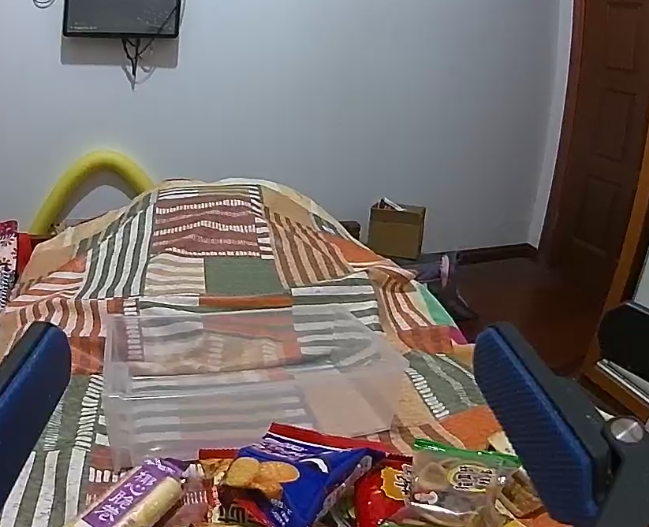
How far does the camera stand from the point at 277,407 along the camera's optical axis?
451 mm

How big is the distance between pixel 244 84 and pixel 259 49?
0.140 metres

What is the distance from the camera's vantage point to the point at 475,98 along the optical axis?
2.016 m

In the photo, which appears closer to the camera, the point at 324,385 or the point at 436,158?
the point at 324,385

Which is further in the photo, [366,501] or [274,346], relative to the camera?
[274,346]

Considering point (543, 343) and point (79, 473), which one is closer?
point (79, 473)

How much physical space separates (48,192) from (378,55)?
1.360 meters

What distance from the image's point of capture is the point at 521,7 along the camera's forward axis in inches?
75.85

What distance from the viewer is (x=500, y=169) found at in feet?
7.348

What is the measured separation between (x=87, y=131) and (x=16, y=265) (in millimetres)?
730

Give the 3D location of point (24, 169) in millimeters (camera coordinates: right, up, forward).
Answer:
(-1051, 301, 1442)

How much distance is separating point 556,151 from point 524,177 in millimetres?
222

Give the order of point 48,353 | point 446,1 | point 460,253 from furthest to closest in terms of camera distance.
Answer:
point 460,253, point 446,1, point 48,353

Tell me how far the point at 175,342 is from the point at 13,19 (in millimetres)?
1410

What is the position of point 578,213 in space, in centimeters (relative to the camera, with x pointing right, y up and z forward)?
(124.9, 20.2, 213.7)

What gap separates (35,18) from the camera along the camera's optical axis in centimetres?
125.0

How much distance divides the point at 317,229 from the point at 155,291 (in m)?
0.406

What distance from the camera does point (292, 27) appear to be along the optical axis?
1603 millimetres

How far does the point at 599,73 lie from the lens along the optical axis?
1.885m

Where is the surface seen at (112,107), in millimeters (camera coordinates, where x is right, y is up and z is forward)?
(-725, 523, 1482)

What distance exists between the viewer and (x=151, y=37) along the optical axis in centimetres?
138.5

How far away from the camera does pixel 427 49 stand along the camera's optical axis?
1.837 m

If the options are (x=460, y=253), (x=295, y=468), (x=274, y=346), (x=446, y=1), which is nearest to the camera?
(x=295, y=468)
